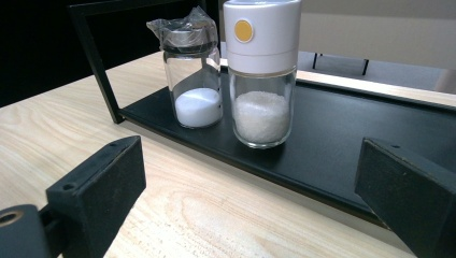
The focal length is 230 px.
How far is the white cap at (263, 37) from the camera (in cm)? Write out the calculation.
Real span: about 5.4 cm
Endpoints: (226, 37), (298, 37)
Span in pixels = 298 - 226 = 72 px
Distance = focal length * real span / span in pixels = 230 * 5.4 / 72 = 17.2 cm
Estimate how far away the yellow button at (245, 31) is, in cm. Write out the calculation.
Real span: about 1.3 cm
Endpoints: (234, 31), (252, 31)
Span in pixels = 252 - 234 = 18 px
Distance = focal length * real span / span in pixels = 230 * 1.3 / 18 = 16.6 cm
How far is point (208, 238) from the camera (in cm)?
16.9
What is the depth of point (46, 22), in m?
0.656
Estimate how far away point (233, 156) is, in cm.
21.8
